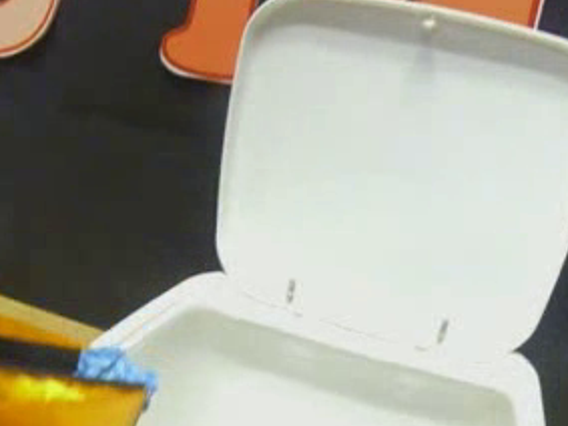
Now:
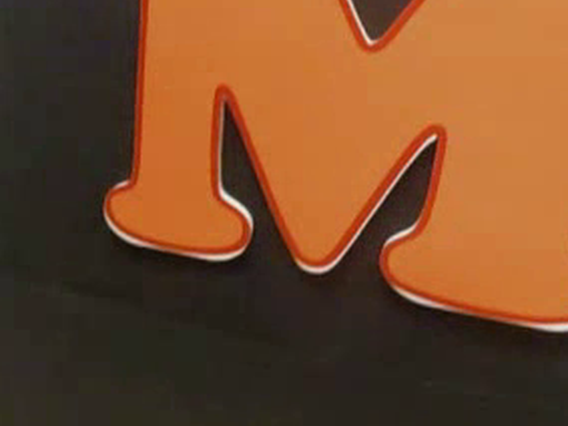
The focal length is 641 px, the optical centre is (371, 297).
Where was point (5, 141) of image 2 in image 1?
[83, 5]
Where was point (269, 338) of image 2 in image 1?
hidden
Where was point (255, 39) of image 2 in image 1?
out of view
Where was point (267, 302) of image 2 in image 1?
hidden
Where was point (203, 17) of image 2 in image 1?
out of view
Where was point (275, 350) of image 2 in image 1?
hidden
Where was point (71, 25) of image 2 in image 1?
out of view
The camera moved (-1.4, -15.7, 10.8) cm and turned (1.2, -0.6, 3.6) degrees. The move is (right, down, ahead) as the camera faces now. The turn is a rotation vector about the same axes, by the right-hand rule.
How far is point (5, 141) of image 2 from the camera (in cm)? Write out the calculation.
In image 1: (83, 5)
Lens distortion: too large to triangulate
Depth by eye ≈ 40.9 cm
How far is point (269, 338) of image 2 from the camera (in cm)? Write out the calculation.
In image 1: hidden, so can't triangulate
Depth by eye ≈ 44.9 cm
